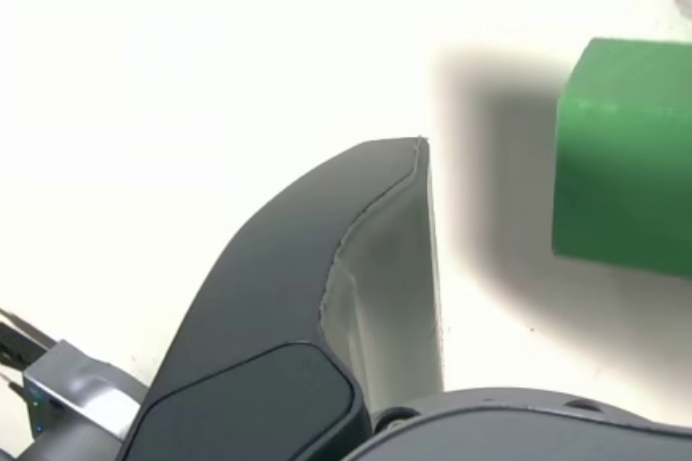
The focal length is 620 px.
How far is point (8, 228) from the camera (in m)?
0.34
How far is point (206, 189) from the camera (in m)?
0.25
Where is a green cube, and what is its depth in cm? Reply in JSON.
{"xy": [657, 158], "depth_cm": 12.4}
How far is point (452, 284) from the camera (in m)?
0.22
